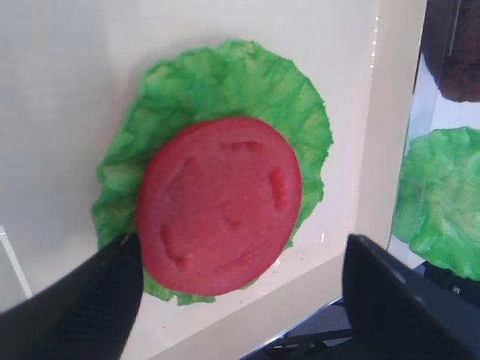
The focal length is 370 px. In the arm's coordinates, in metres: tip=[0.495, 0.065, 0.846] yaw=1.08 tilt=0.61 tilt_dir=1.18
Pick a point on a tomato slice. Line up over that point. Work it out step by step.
Tomato slice: pixel (220, 203)
Spot straight below the gripper: (194, 211)
Offset right in the picture ≈ 0.013 m
Offset up in the picture ≈ 0.000 m
Picture right, in the arm's axes = (cos(yaw), sin(yaw)) = (cos(1.08), sin(1.08)) = (0.471, 0.882)
Picture up, in the arm's axes = (-sin(yaw), cos(yaw)) = (-0.882, 0.471)
Move = offset right × picture right + offset up × picture up = 0.013 × (0.471, 0.882) + 0.000 × (-0.882, 0.471) = (0.006, 0.011) m
Target = tip + move = (0.495, 0.065) + (0.006, 0.011) = (0.501, 0.076) m
Distance to move = √(0.006² + 0.011²) = 0.013 m
Lined up before moving (within 0.02 m)? 0.013 < 0.02, so yes
